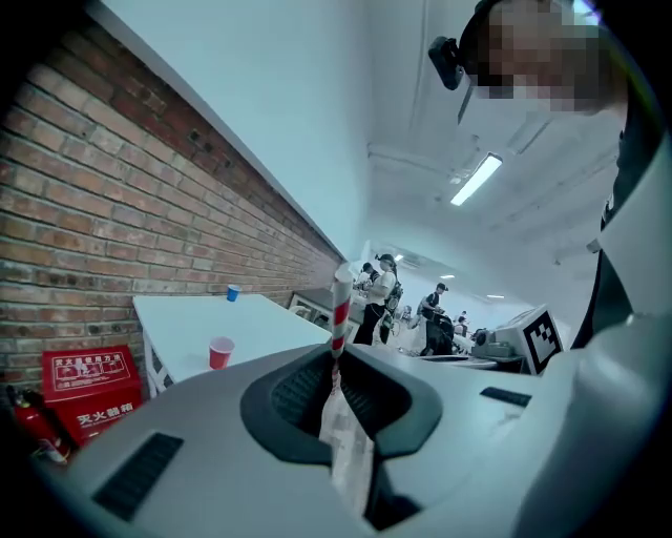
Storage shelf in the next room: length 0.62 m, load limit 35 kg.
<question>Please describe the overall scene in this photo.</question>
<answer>A gripper is in the foreground of a bright indoor space with white ceilings and strip lights. To the left are a white table with two cups, a brick wall and a red box beside a fire extinguisher. Several people are standing or working in the background.</answer>
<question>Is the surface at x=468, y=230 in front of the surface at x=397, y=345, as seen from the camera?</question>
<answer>yep</answer>
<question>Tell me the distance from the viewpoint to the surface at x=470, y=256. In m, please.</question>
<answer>3.05 m</answer>
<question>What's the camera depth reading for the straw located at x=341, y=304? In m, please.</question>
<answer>0.08 m</answer>
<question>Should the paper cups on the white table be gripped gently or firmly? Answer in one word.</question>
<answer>Gently</answer>
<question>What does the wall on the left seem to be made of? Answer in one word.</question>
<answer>Brick</answer>
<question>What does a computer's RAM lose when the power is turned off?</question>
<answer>The data stored in it</answer>
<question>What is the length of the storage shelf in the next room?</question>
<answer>The storage shelf is 0.62 m long.</answer>
